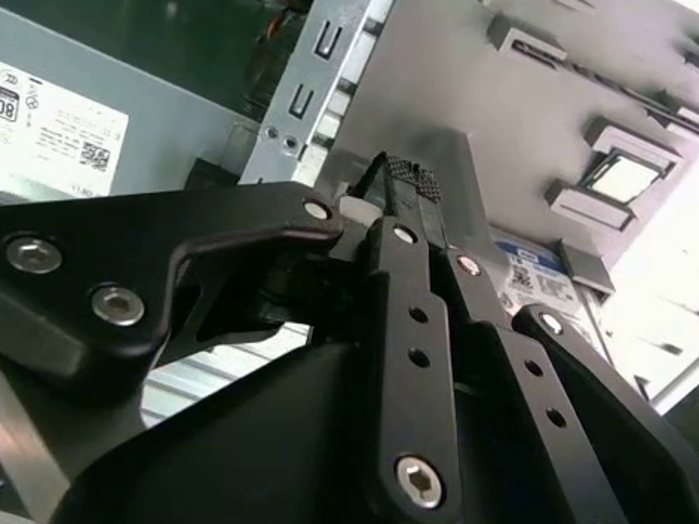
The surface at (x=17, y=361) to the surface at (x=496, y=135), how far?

Close to 334 millimeters.

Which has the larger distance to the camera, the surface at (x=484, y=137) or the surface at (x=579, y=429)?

The surface at (x=484, y=137) is the farther one.

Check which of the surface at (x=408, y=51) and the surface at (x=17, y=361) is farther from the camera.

I'd go with the surface at (x=408, y=51).

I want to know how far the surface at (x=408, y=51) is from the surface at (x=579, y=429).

~292 millimeters

